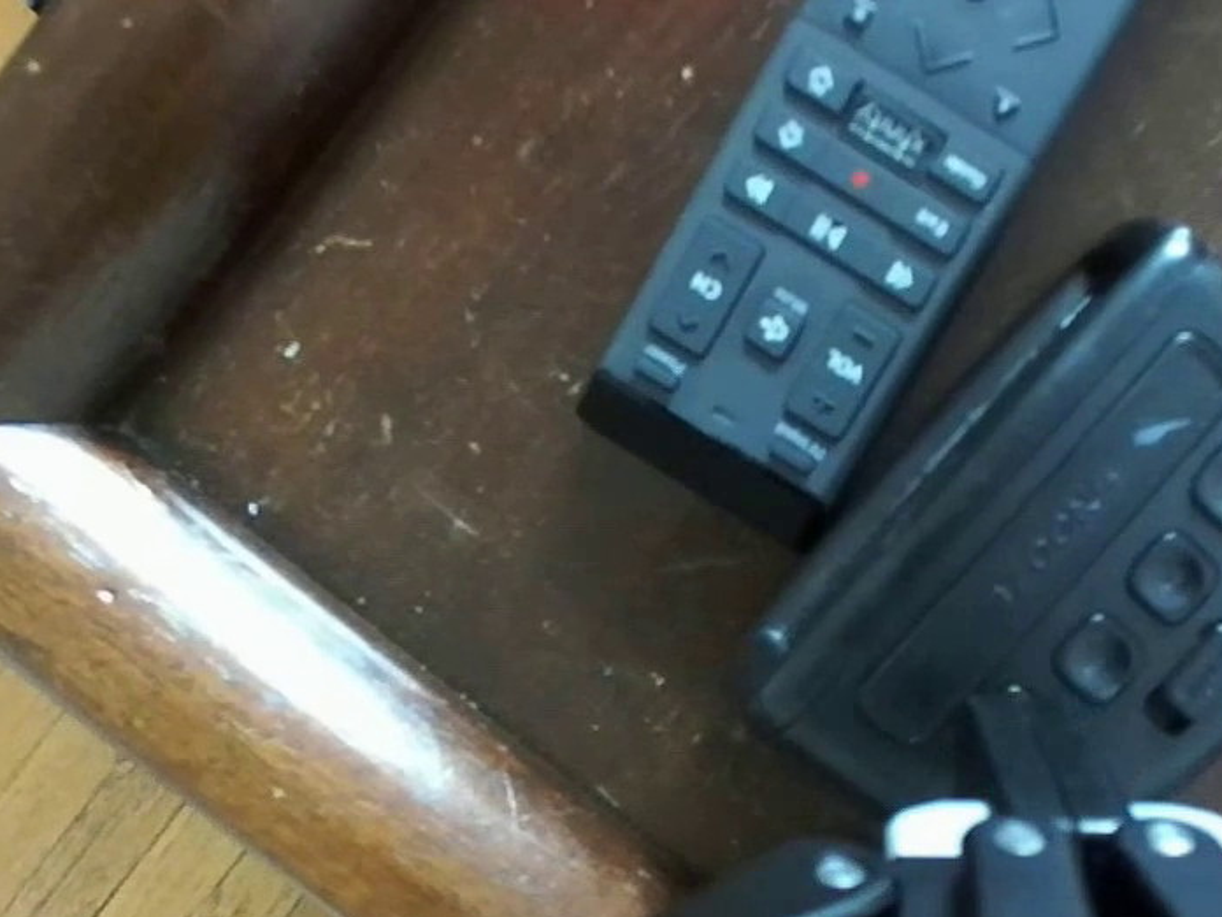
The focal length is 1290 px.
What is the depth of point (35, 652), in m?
0.195
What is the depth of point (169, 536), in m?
0.208
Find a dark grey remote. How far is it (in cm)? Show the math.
Location: (905, 108)
Opposite edges: (729, 136), (969, 279)
Span in the image = √((969 - 729)² + (279 - 136)²) = 279 px
Actual span ≈ 4.3 cm
Distance = focal length × actual span / span in the image = 1290 × 4.3 / 279 = 19.9 cm
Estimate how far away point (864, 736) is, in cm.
18.5
